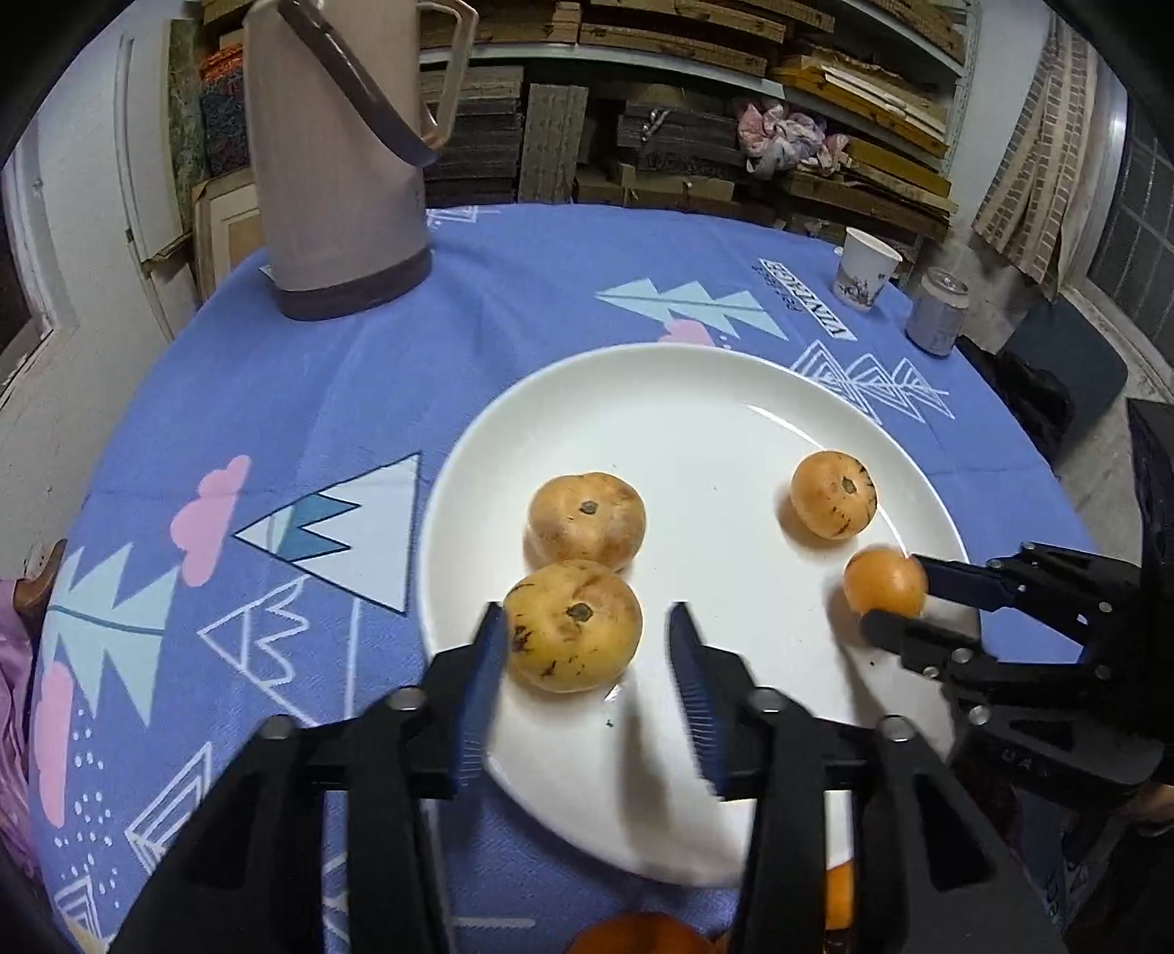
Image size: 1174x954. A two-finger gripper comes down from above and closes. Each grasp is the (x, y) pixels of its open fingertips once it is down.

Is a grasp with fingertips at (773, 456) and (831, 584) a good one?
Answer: Yes

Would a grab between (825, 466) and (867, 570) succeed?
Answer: Yes

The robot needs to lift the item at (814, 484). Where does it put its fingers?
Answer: [[772, 470], [869, 556]]

